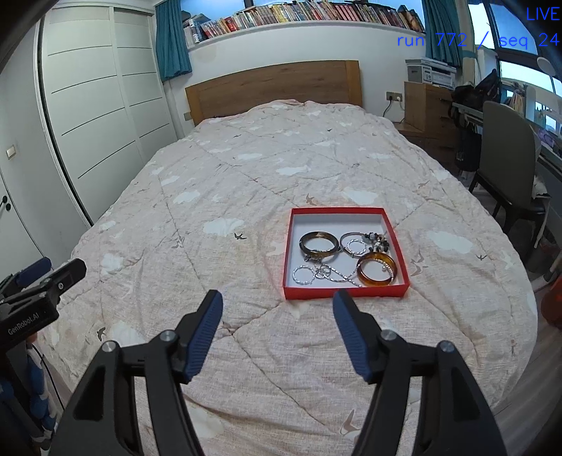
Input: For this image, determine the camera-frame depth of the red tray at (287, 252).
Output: Around 381 mm
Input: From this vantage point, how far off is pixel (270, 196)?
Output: Around 592 mm
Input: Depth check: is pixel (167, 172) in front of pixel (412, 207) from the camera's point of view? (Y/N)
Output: N
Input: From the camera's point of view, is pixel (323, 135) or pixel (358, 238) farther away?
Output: Pixel (323, 135)
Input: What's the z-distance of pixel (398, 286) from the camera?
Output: Around 290 mm
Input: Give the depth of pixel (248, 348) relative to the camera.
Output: Around 286 mm
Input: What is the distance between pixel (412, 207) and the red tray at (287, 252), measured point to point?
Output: Around 349 mm
